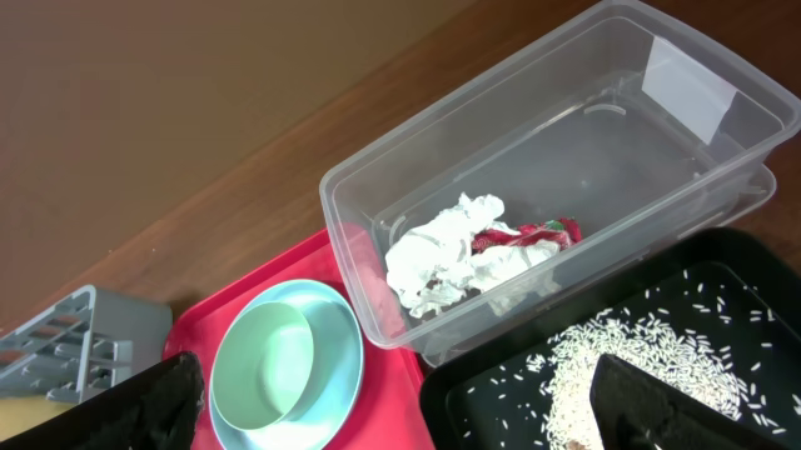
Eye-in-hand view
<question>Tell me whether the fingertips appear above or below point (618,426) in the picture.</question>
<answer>The fingertips appear above point (618,426) in the picture.</answer>
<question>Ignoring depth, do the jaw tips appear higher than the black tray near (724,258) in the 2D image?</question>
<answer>No.</answer>
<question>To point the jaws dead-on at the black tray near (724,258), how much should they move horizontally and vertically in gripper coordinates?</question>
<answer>To line the gripper up with the black tray near (724,258) in its own frame, it should move 9.8in right and 3.1in down.</answer>
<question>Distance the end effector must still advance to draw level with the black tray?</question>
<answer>The remaining forward travel before the fingers are even with the black tray is 7.8in.</answer>
